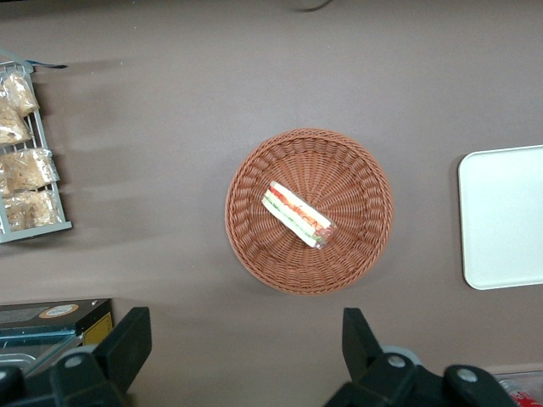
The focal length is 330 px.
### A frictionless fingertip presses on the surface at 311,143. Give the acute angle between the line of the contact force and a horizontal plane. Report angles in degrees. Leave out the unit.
26

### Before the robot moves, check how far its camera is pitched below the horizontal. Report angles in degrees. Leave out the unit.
86

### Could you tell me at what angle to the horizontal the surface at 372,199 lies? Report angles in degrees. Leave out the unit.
56

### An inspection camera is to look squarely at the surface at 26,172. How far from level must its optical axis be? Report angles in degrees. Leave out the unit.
73

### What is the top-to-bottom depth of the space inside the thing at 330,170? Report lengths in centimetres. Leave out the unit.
4.9

